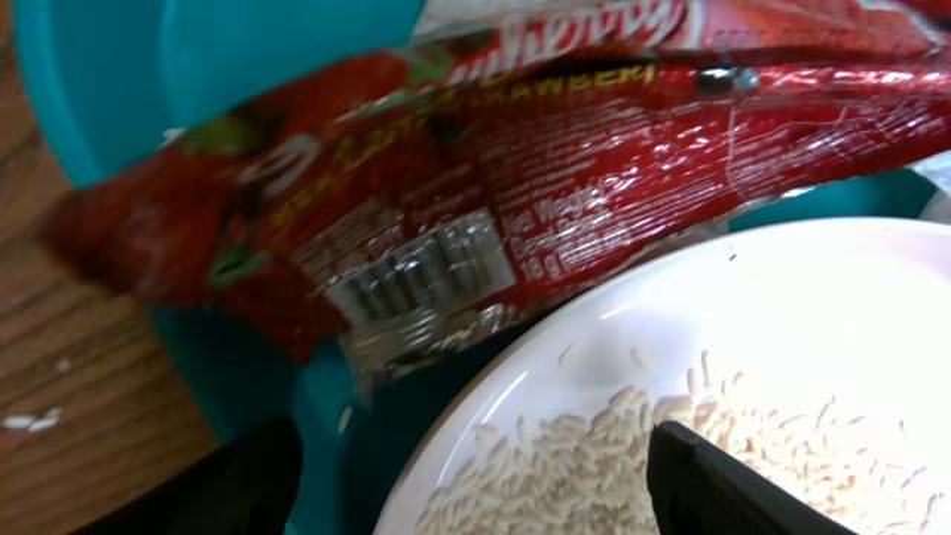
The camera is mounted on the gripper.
Q: how far do I still have to push forward to be even with the plate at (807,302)
A: About 0.019 m along the axis.
Q: How much more must the gripper move forward for its fingers to be level with the teal tray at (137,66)?
A: 0.029 m forward.
Q: How far must the fingertips go to be at the red snack wrapper?
A: About 0.051 m from the red snack wrapper.
Q: How far laterally do the gripper fingers have to travel to be aligned with the teal tray?
A: Best guess: 0.065 m left.
Q: For alignment with the plate, how should the TCP move across and up or down in its own frame?
A: Move 0.072 m right and 0.020 m up to align with the plate.
